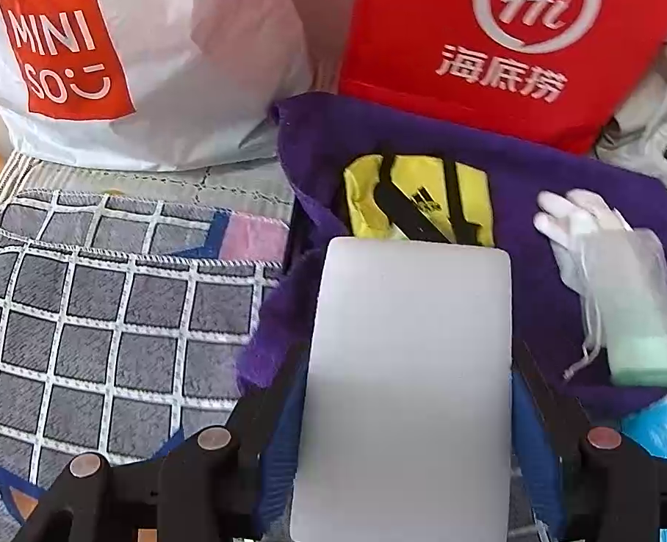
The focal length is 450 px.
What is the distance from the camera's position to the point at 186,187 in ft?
1.00

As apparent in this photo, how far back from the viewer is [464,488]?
9.5 centimetres

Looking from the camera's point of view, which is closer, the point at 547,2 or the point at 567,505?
the point at 567,505

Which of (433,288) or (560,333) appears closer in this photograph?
(433,288)

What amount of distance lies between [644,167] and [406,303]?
367 mm

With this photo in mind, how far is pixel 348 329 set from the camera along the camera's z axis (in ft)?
0.36

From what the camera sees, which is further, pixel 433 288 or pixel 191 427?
pixel 191 427

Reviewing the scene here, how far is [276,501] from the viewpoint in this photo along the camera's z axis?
0.269ft

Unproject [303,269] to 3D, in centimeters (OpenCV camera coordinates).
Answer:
(-1.7, -0.1, 25.1)

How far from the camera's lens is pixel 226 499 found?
7.3 cm

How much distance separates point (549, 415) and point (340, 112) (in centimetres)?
27.3

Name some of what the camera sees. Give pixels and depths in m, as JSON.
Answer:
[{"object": "purple towel", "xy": [562, 183], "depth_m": 0.341}, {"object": "checked bed cover", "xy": [70, 315], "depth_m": 0.251}]

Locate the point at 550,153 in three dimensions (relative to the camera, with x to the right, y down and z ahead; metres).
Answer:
(0.176, -0.095, 0.330)

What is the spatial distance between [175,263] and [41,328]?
0.10m

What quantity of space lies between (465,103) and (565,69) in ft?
0.27

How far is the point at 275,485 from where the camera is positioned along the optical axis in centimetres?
8.3

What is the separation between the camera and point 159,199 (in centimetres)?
29.6

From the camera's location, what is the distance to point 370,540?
0.09 meters
